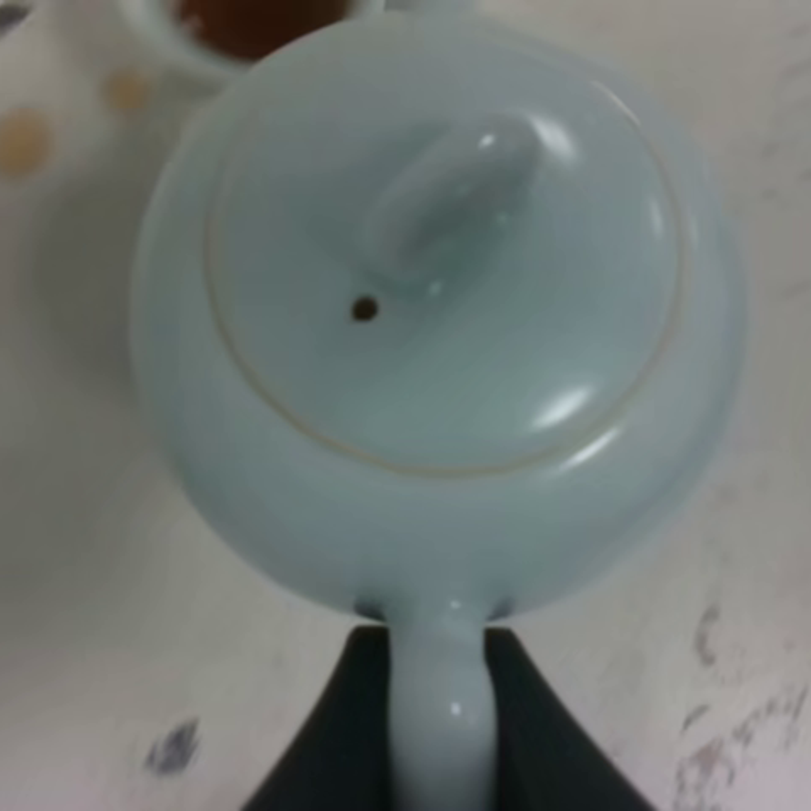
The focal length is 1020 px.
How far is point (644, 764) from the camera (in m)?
0.240
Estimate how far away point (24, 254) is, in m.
0.238
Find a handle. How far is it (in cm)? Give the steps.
Location: (433, 767)
Endpoints: (389, 708), (493, 706)
Span in the image = sqrt((493 - 389)**2 + (708 - 706)**2) = 104 px
Real span ~ 1.0 cm
Distance = focal length * real span / span in the image = 1020 * 1.0 / 104 = 9.8 cm
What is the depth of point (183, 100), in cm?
24.5
